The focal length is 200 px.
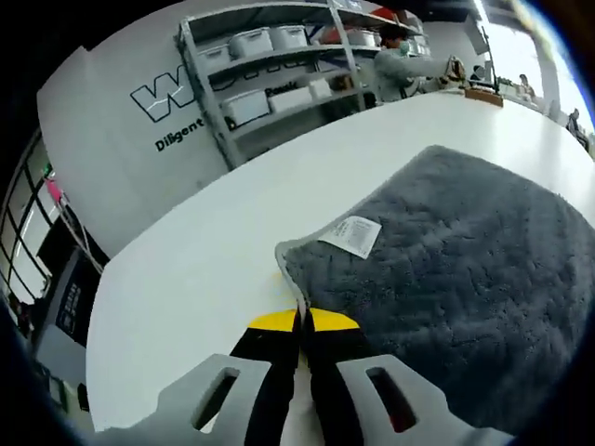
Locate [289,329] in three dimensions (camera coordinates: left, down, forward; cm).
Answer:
(0.6, 5.1, 8.5)

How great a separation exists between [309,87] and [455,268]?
2.234m

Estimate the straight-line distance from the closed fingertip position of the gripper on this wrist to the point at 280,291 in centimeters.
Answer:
2.7

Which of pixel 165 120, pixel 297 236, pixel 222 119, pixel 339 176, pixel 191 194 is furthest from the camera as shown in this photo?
pixel 191 194

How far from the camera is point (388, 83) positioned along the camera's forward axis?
38.43 inches

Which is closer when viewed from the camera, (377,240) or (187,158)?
(377,240)

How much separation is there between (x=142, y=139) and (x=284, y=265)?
2072mm

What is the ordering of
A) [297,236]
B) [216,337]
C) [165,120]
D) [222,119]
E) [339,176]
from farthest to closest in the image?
[165,120] > [222,119] > [339,176] > [297,236] > [216,337]

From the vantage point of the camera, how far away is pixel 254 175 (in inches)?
14.18

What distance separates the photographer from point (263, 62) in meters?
1.381

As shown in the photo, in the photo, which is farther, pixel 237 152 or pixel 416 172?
pixel 237 152

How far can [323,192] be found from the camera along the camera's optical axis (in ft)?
0.791

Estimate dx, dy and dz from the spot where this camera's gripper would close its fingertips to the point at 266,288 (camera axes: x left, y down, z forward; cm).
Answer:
(2.6, 0.4, 3.0)

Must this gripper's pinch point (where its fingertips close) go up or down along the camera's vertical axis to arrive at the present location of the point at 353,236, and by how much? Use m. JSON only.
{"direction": "up", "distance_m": 0.040}

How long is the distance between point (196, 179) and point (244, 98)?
0.967 metres

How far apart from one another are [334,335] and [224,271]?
13.9 cm

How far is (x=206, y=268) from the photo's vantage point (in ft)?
0.635

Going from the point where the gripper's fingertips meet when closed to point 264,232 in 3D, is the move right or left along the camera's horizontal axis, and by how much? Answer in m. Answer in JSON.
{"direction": "left", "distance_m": 0.038}

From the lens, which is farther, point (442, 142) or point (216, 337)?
point (442, 142)

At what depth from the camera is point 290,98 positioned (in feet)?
5.255

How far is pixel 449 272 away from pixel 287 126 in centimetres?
234.3

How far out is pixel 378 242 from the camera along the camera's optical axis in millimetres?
142

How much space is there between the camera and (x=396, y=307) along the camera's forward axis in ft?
0.333

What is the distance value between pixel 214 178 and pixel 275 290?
2.077 m

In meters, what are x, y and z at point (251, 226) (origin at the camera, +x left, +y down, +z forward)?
(0.059, 0.004, 0.230)

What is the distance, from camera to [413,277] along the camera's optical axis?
11.1 centimetres

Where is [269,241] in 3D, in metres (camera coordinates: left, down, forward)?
(0.033, 0.019, 0.200)
